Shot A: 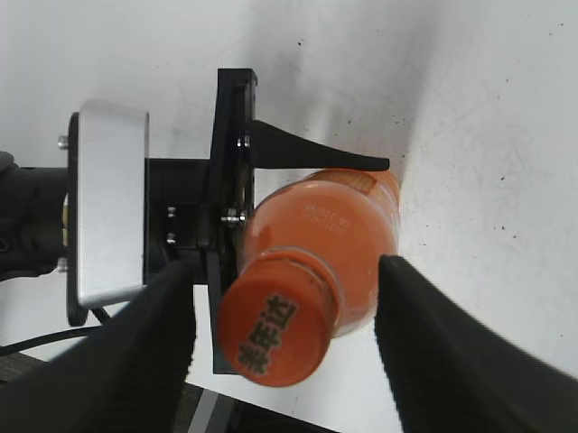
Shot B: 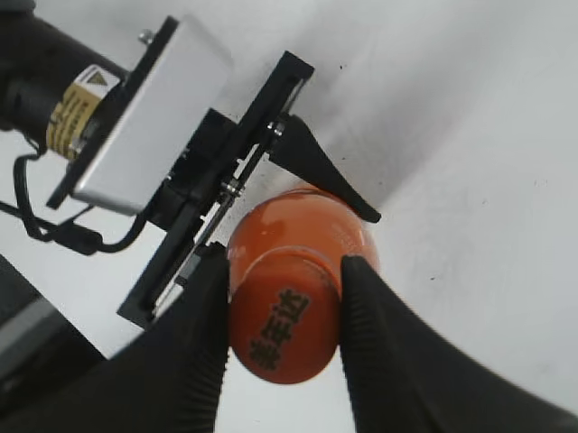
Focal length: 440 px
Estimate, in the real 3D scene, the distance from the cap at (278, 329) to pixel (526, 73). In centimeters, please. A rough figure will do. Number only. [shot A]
28
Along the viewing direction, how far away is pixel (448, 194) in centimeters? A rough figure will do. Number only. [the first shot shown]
32
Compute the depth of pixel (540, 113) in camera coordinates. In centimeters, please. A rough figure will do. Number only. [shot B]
33
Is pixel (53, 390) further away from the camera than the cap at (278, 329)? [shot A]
No.
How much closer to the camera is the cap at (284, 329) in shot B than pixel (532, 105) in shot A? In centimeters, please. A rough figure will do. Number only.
20
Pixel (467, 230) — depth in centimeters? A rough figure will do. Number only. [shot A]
32
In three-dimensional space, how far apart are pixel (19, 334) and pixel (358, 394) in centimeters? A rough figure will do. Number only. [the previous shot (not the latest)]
32
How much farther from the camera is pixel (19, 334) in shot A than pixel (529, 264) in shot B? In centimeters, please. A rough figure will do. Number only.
9
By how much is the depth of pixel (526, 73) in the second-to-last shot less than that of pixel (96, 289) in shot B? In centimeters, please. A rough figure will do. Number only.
6
